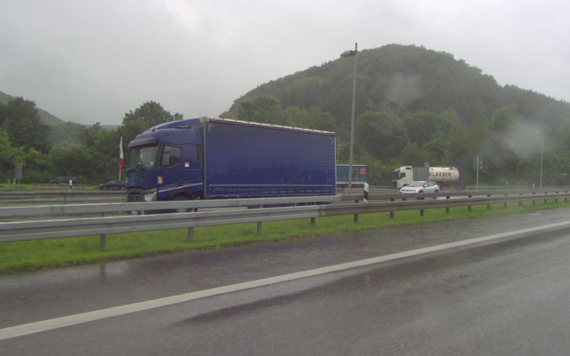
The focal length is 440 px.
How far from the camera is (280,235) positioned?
34.7ft

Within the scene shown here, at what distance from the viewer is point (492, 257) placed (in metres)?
8.52

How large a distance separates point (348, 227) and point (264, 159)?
7.79m

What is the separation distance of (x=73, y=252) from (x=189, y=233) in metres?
2.57

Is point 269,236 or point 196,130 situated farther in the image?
point 196,130

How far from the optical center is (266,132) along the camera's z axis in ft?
64.5

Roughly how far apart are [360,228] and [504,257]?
454 centimetres

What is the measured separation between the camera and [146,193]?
16.0 metres

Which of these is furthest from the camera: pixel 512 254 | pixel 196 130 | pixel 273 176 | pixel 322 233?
pixel 273 176

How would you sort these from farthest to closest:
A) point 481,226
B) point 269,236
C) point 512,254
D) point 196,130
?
1. point 196,130
2. point 481,226
3. point 269,236
4. point 512,254

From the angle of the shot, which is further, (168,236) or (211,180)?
(211,180)

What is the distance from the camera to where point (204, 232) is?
38.5 ft

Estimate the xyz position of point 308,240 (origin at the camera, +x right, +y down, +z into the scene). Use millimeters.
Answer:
(572, 1517, 11252)

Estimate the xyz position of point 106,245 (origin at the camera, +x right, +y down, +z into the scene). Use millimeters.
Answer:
(-3969, 1441, 9544)

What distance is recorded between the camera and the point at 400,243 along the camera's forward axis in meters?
10.3

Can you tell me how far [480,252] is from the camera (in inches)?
355

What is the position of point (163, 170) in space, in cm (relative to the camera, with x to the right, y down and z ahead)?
(-451, -25, 1608)

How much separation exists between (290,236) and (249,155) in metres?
8.69

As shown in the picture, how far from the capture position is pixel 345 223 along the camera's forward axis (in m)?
13.5

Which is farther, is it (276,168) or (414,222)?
(276,168)

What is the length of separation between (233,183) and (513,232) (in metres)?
10.1

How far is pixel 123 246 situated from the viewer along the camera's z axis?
27.8 ft

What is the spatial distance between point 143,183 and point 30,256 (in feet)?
30.0
